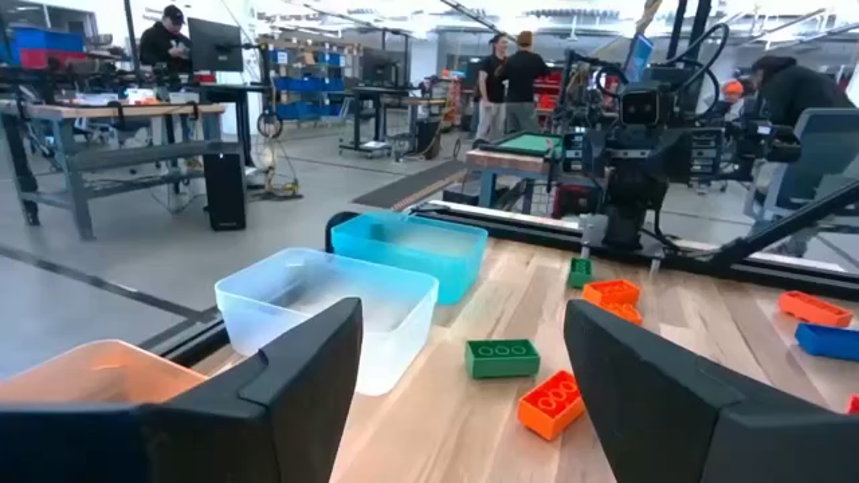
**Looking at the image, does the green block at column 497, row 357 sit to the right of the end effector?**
Yes.

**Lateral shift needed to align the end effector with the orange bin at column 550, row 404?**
Right by 8.1cm.

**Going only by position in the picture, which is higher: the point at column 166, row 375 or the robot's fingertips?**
The robot's fingertips.

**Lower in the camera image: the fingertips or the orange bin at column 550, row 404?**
The orange bin at column 550, row 404.

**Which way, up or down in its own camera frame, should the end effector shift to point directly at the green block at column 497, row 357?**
Down.

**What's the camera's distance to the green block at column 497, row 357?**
39.4cm.

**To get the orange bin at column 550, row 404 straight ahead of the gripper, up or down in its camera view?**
Down.

